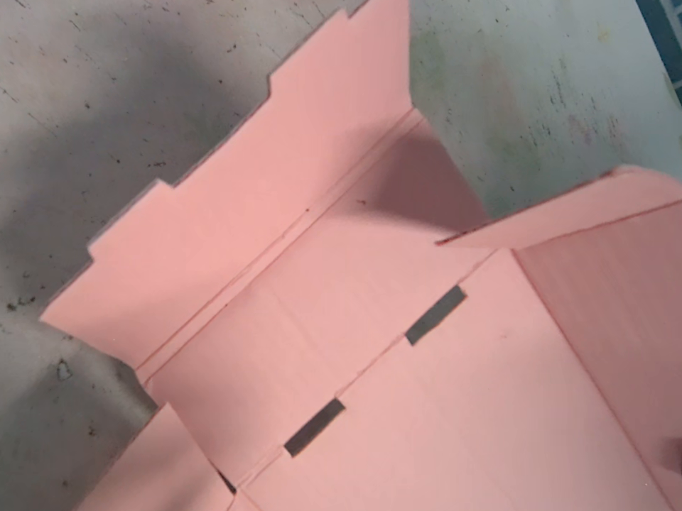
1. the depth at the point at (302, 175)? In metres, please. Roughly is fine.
0.12 m
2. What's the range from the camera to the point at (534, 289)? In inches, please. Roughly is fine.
6 in
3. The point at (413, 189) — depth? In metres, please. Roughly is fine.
0.14 m
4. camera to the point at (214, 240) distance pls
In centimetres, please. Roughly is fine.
11 cm
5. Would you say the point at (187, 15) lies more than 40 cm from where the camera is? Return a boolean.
false
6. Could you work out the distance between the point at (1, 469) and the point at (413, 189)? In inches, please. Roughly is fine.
5 in
